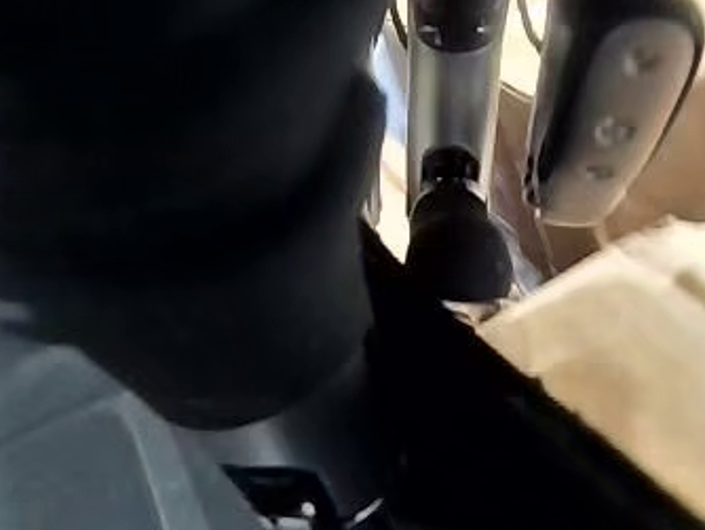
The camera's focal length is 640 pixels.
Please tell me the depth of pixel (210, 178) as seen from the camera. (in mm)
About 49 mm.
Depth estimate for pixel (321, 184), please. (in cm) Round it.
About 6 cm.
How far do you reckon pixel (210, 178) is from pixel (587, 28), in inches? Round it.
About 2 in.
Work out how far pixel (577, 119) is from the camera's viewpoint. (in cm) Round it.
About 8 cm.
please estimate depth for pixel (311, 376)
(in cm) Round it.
About 7 cm.
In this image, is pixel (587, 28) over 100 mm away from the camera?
No.
